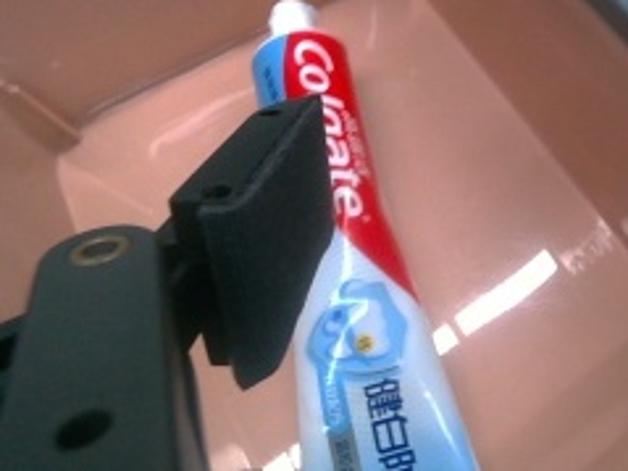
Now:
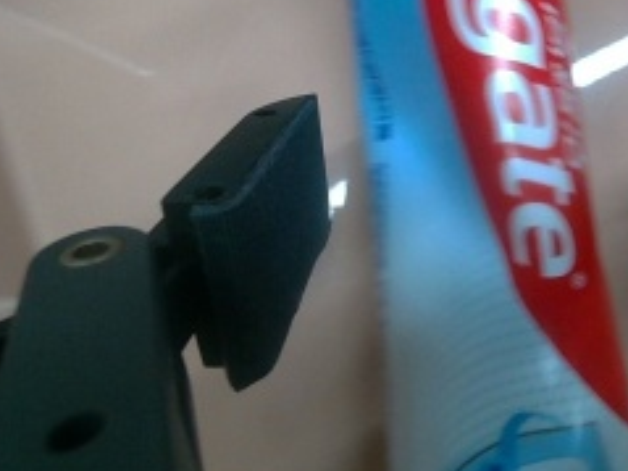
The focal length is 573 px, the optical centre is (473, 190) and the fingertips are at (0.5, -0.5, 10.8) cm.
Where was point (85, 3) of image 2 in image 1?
[127, 165]
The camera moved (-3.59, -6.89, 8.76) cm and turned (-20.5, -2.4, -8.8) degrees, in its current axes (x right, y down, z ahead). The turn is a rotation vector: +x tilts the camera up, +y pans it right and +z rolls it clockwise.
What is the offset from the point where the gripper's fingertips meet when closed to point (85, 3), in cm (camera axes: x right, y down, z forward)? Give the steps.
Match in image 1: (127, 165)
Lens distortion: small
With the camera's turn undone = (127, 165) rotated by (20.5, 2.4, 8.8) degrees = (151, -107)
Shift in y = -107 - 3 = -110 px
Pixels from centre = -107 - 190 = -297 px
Depth = (focal length * move down - pixels from centre * move ahead) / shift = (573 * (-6.89) - (-297) * 8.76) / (-110) = (-3947.97 - (-2601.72)) / (-110) = -1346.25 / (-110) = 12.2 cm
Right of the camera = (x - centre x) * depth / focal length = (85 - 473) * 12.2 / 573 = -8.3 cm
Down from the camera = (y - centre y) * depth / focal length = (3 - 190) * 12.2 / 573 = -4.0 cm
Offset = (right, down, depth) - fingertips = (-8.3, -4.0, 12.2) - (0.5, -0.5, 10.8) = (-8.8, -3.5, 1.4) cm
Would the fingertips close on that exact spot? no
